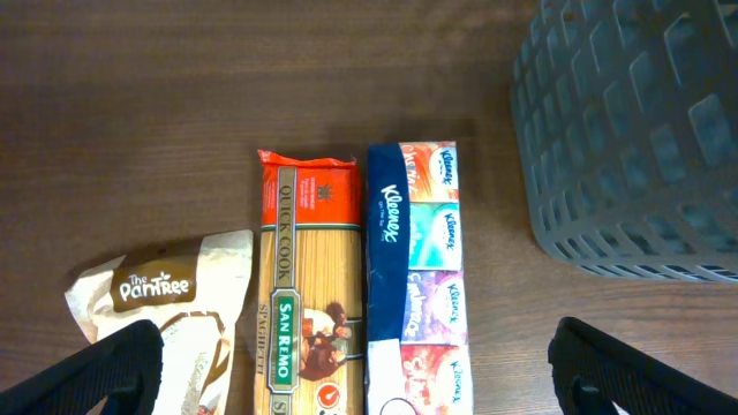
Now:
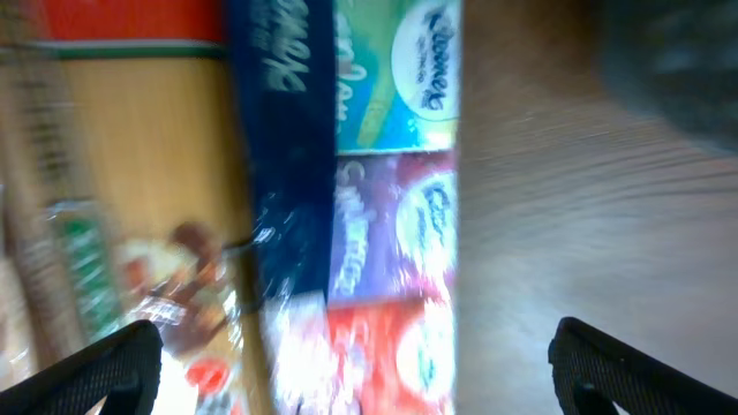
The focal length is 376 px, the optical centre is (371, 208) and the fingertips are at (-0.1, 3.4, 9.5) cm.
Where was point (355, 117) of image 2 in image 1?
[417, 253]
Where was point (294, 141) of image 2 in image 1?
[390, 261]
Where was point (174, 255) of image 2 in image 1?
[324, 319]
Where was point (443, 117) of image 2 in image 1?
[454, 254]
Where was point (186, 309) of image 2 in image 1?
[324, 351]
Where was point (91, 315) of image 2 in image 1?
[279, 349]
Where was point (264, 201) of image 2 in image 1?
[373, 287]
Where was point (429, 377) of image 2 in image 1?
[456, 395]
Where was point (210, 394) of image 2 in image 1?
[327, 411]
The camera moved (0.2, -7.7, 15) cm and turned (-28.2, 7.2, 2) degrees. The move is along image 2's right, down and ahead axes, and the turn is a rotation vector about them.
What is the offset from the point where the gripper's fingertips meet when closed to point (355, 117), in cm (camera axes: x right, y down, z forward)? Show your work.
In image 1: (417, 253)
Lens distortion: small
Corrected for the turn = (417, 253) rotated by (28.2, -7.2, -2) degrees = (368, 60)
Shift in y = 60 - 117 = -57 px
Pixels from centre = 60 - 208 = -148 px
Depth = (focal length * move down - pixels from centre * move ahead) / shift = (376 * (-7.7) - (-148) * 15) / (-57) = (-2895.2 - (-2220)) / (-57) = -675.2 / (-57) = 11.8 cm
Right of the camera = (x - centre x) * depth / focal length = (355 - 371) * 11.8 / 376 = -0.5 cm
Down from the camera = (y - centre y) * depth / focal length = (117 - 208) * 11.8 / 376 = -2.9 cm
From the fingertips = (right, down, depth) - fingertips = (-0.5, -2.9, 11.8) - (-0.1, 3.4, 9.5) = (-0.4, -6.3, 2.3) cm
Between the fingers? no
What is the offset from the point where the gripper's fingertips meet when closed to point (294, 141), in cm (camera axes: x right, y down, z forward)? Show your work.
In image 1: (390, 261)
Lens distortion: small
Corrected for the turn = (390, 261) rotated by (28.2, -7.2, -2) degrees = (340, 70)
Shift in y = 70 - 141 = -71 px
Pixels from centre = 70 - 208 = -138 px
Depth = (focal length * move down - pixels from centre * move ahead) / shift = (376 * (-7.7) - (-138) * 15) / (-71) = (-2895.2 - (-2070)) / (-71) = -825.2 / (-71) = 11.6 cm
Right of the camera = (x - centre x) * depth / focal length = (294 - 371) * 11.6 / 376 = -2.4 cm
Down from the camera = (y - centre y) * depth / focal length = (141 - 208) * 11.6 / 376 = -2.1 cm
From the fingertips = (right, down, depth) - fingertips = (-2.4, -2.1, 11.6) - (-0.1, 3.4, 9.5) = (-2.3, -5.5, 2.1) cm
Between the fingers? no
